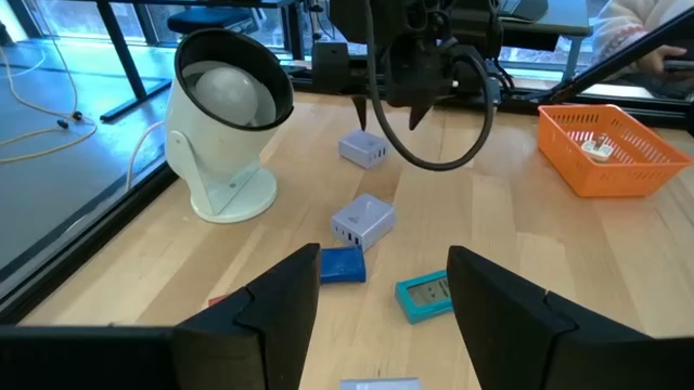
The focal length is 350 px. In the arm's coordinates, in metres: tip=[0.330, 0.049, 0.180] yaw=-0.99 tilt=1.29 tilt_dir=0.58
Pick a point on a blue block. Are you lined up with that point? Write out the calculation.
Blue block: pixel (343, 269)
Spot straight below the gripper: below the image
Gap right in the image ≈ -0.016 m
Gap up in the image ≈ 0.148 m
Image right, in the arm's axes = (cos(yaw), sin(yaw)) = (cos(-0.99), sin(-0.99)) = (0.549, -0.836)
Image up, in the arm's axes = (-sin(yaw), cos(yaw)) = (0.836, 0.549)
Move = gap right · image right + gap up · image up = -0.016 · (0.549, -0.836) + 0.148 · (0.836, 0.549) = (0.115, 0.095) m
New position = tip + move = (0.330, 0.049) + (0.115, 0.095) = (0.445, 0.144) m
Length of the move = √(0.115² + 0.095²) = 0.149 m
Lined up (within 0.02 m)? 0.149 ≥ 0.02, so no
